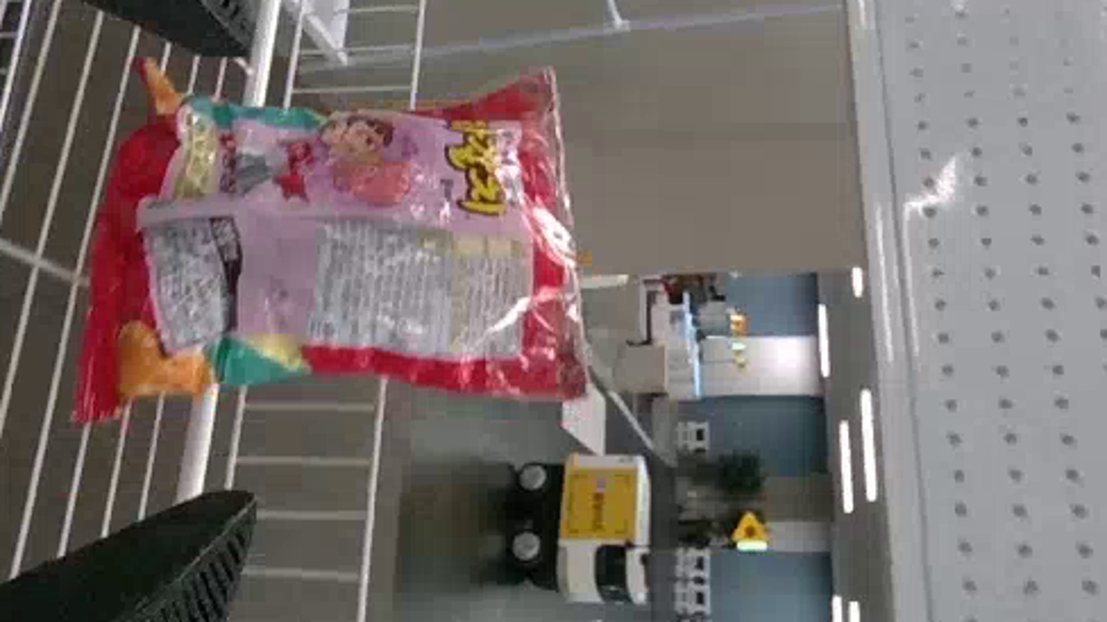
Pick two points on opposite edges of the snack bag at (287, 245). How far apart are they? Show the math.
Physical size ≈ 21.4 cm
Edge pixels: (96, 254), (569, 234)
Apparent size = √((569 - 96)² + (254 - 234)²) = 473 px
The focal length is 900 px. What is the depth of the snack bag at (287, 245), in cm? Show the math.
Distance from the camera = focal length · physical size / apparent size = 900 · 21.4 / 473 = 40.7 cm
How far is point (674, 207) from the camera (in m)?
1.88
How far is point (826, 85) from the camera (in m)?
1.58
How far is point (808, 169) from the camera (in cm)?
170.5
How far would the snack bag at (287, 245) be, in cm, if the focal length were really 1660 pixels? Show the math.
Distance from the camera = focal length · physical size / apparent size = 1660 · 21.4 / 473 = 75.1 cm
